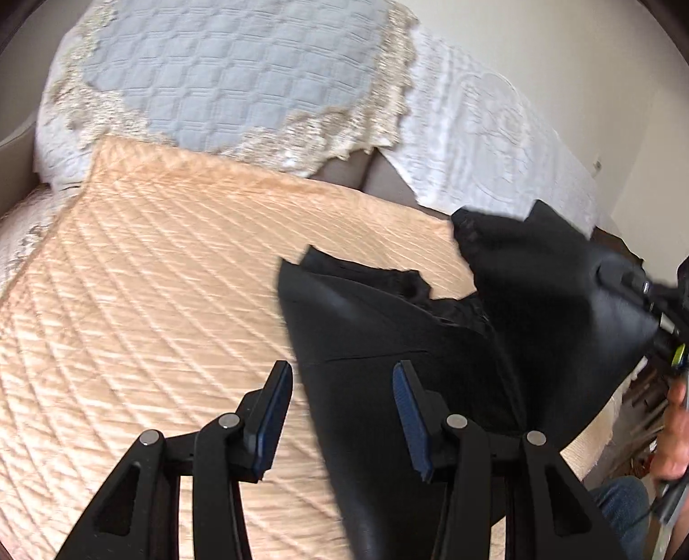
**Give me the depth of the spot at (350, 136). [mm] Leave out the unit.**
466

**Give me the depth of the spot at (284, 90). [mm] Leave out the unit.**
381

**Give me the depth of the spot at (553, 173). [mm] Leave out the unit.**
728

